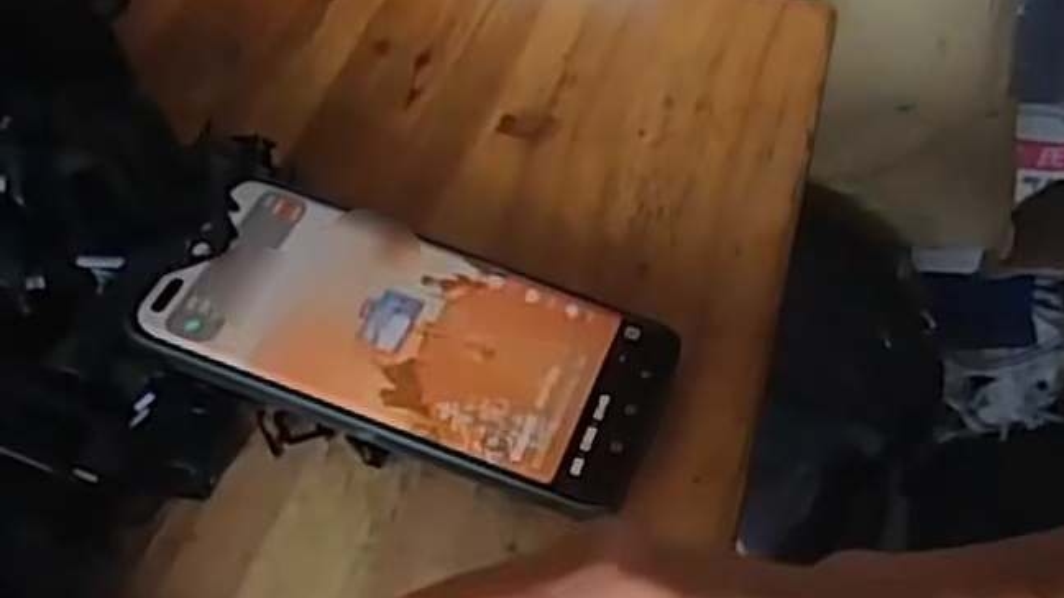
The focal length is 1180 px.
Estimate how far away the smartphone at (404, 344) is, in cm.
38.5
